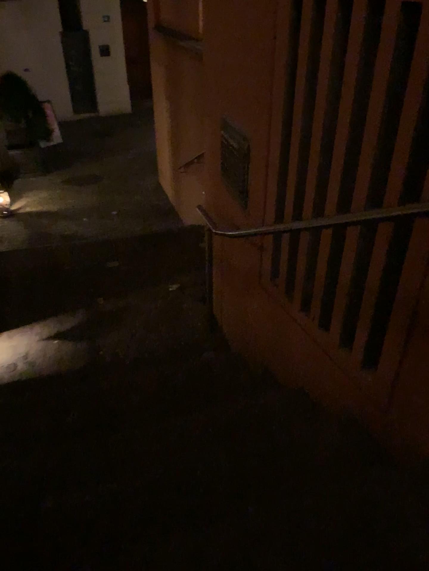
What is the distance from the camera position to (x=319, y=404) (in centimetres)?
197

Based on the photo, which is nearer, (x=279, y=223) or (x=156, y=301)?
(x=279, y=223)

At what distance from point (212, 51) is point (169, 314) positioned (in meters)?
1.82

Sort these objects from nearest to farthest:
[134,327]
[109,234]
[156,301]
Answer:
[134,327] → [156,301] → [109,234]

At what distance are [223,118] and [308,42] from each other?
3.02ft

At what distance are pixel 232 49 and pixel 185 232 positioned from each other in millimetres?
2760

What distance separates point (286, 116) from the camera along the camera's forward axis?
180cm

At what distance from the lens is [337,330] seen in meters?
1.79

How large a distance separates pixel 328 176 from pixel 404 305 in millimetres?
534

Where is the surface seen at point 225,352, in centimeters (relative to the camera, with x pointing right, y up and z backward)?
(8, -46, -296)

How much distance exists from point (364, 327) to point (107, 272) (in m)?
2.85

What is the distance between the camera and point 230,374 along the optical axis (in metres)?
2.51

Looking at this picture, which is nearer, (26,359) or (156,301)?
(26,359)

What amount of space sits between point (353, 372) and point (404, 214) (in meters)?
0.67

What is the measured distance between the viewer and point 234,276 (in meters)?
2.62

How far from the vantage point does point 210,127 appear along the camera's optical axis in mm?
2660

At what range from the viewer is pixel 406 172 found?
129cm

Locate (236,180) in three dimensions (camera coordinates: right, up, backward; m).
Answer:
(0.12, 0.50, -2.40)

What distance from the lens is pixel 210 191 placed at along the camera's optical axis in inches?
111

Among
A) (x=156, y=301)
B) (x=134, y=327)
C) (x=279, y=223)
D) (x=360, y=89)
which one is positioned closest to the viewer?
(x=360, y=89)

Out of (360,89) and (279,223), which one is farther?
(279,223)

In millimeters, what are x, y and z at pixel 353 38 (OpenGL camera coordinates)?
(420, 728, -1420)

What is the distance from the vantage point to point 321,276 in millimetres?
1826
